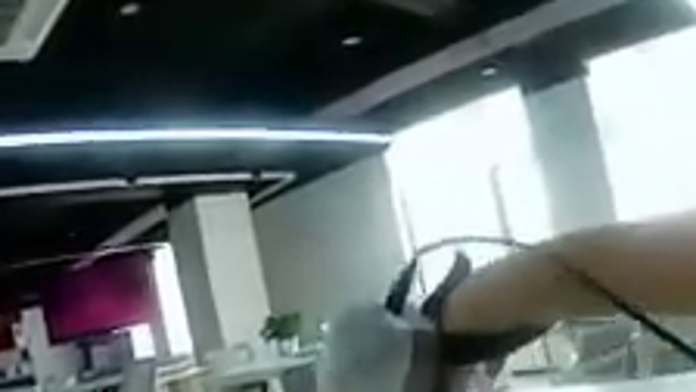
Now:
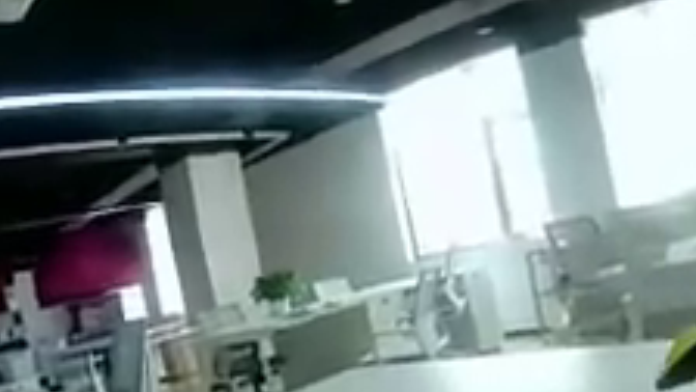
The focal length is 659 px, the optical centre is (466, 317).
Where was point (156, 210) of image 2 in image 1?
[165, 249]
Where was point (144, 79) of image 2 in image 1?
[153, 119]
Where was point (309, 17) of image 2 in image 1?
[315, 58]
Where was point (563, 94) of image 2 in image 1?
[568, 134]
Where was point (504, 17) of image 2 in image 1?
[508, 57]
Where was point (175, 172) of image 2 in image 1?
[183, 212]
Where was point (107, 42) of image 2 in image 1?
[116, 81]
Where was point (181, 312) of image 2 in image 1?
[190, 352]
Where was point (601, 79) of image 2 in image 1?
[605, 119]
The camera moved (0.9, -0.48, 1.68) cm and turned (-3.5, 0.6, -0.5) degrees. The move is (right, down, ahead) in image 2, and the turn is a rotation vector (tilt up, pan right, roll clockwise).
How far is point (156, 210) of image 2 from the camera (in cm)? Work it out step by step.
In image 1: (165, 249)
Lens distortion: too large to triangulate
Depth by eye ≈ 536.8 cm
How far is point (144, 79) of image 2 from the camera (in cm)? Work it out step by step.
In image 1: (153, 119)
Lens distortion: too large to triangulate
Depth by eye ≈ 373.8 cm
